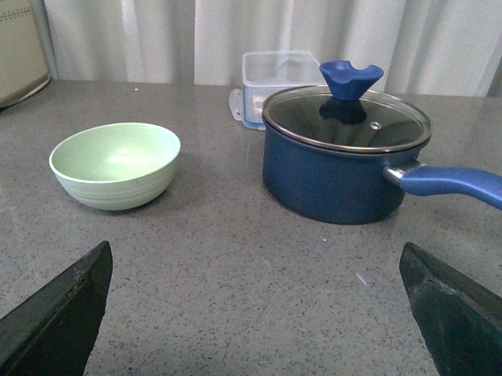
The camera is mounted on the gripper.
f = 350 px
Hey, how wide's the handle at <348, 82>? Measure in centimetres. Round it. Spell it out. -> five centimetres
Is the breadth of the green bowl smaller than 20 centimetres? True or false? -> true
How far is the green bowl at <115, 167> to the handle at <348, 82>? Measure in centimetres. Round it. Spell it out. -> twenty-seven centimetres
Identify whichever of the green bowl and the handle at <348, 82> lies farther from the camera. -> the green bowl
